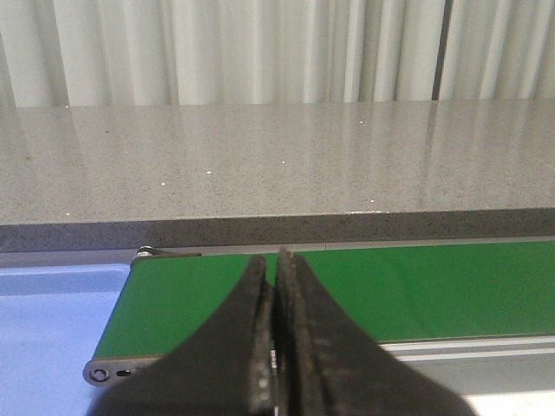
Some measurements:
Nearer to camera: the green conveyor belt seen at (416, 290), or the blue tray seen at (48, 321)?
The nearer one is the green conveyor belt.
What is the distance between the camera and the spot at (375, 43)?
Its depth is about 110.6 cm.
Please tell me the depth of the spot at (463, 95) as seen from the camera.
Around 116.7 cm.
